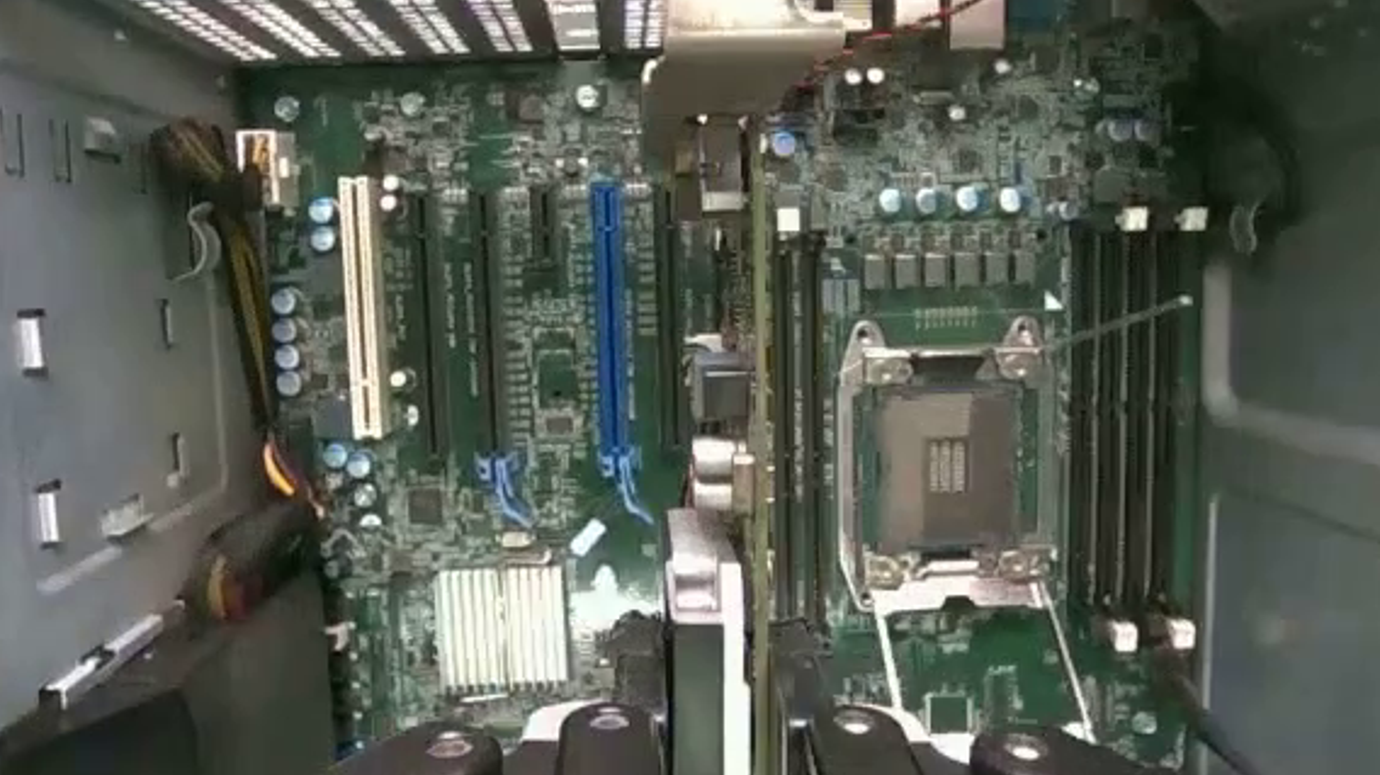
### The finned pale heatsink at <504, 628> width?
4.5 centimeters

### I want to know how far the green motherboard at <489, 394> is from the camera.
33.2 centimeters

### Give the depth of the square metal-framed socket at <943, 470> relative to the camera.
33.9 centimeters

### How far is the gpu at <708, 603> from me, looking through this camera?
14.0 centimeters

